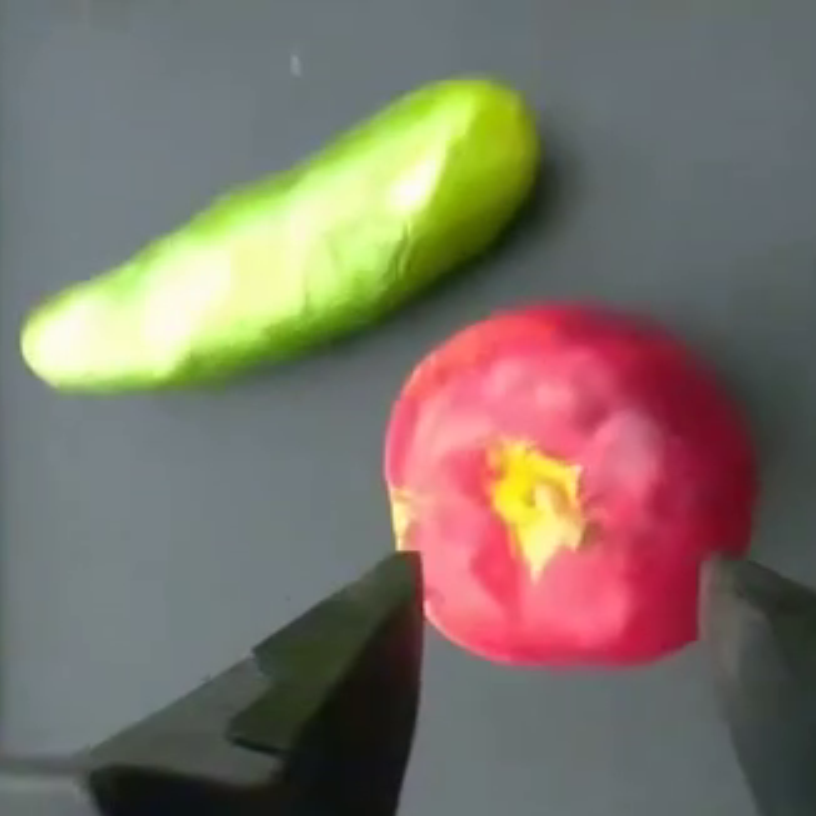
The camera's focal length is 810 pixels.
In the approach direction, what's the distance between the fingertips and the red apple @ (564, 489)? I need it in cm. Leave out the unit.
3.7
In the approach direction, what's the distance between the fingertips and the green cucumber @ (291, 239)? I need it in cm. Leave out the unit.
10.6
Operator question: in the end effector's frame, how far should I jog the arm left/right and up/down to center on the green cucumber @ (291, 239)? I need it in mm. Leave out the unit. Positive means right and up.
(-60, 38)
